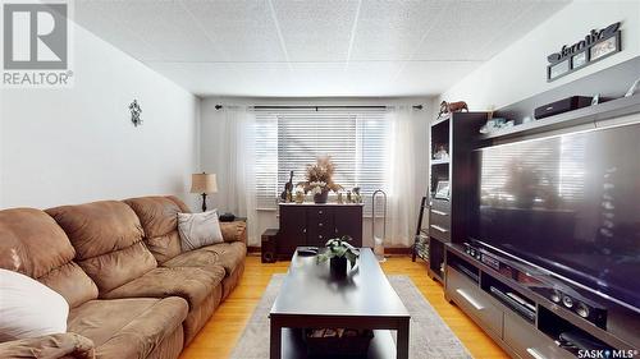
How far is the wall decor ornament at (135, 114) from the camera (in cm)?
321.5
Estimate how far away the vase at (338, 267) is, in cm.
237.7
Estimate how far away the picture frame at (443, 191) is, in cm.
341.1
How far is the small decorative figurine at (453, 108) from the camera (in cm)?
329.5
